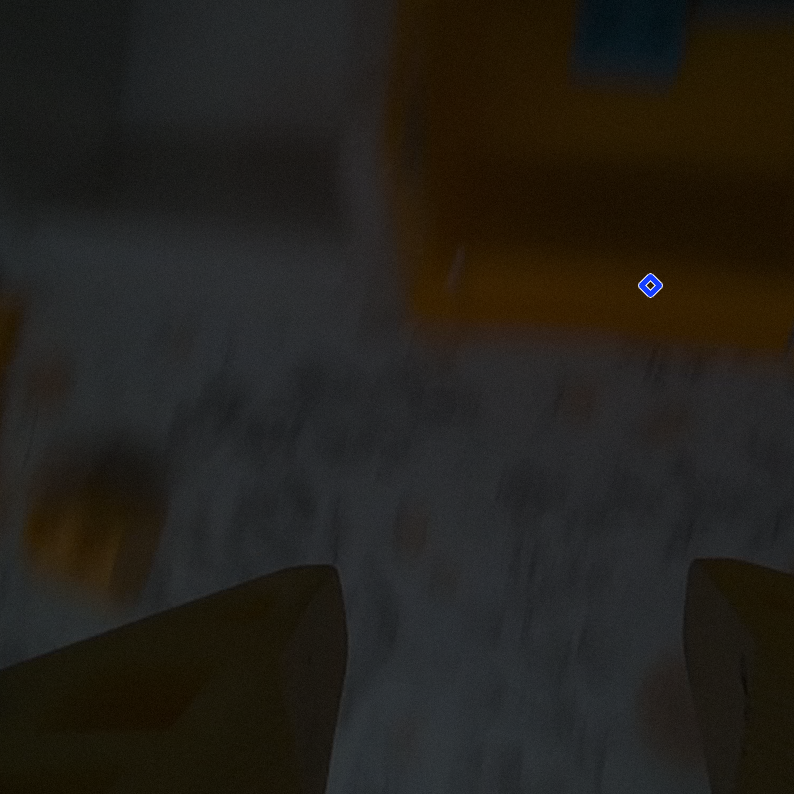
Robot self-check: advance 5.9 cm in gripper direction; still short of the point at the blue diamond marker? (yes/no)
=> yes
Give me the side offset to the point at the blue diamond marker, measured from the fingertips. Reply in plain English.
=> Close to 3.7 cm right.
